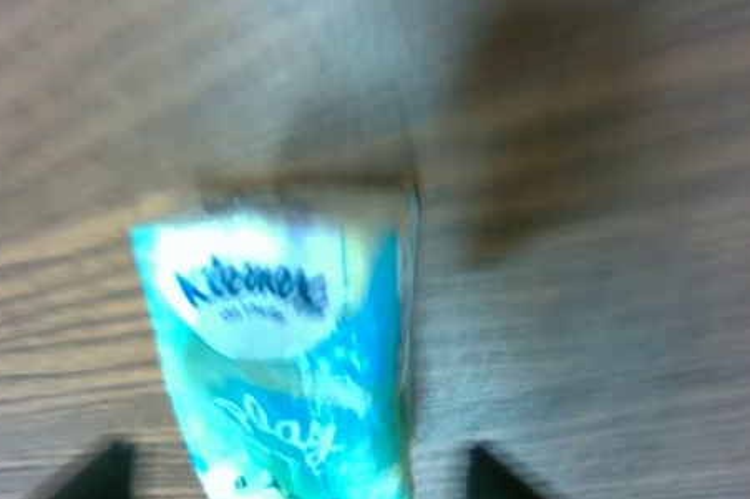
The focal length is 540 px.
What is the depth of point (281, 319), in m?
0.10
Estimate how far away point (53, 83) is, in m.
0.12
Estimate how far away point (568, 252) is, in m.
0.11
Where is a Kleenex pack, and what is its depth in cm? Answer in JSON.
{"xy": [277, 264], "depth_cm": 9.2}
